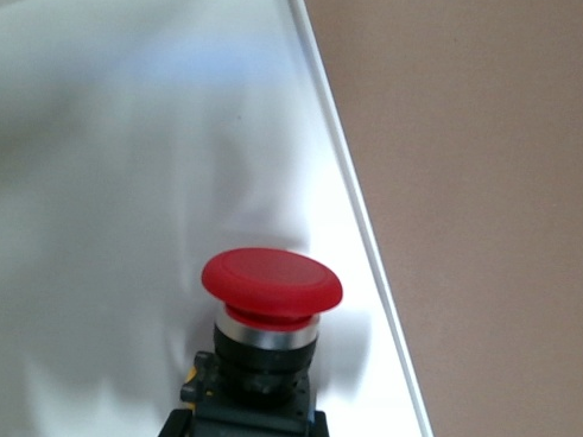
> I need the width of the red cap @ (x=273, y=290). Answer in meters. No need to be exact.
0.04 m.
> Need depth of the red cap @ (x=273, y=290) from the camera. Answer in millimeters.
124 mm.
